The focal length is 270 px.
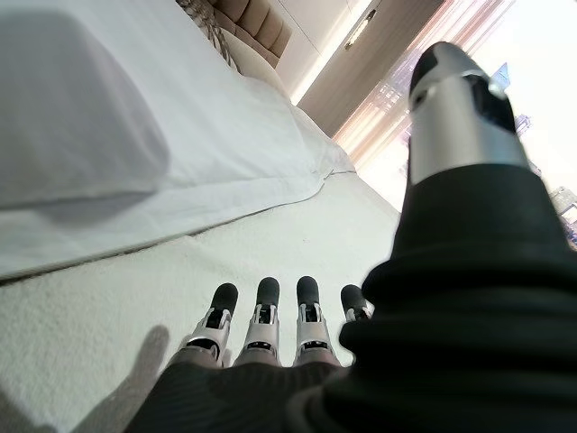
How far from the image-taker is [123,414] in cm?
15.3

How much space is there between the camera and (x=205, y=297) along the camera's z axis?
0.207 meters
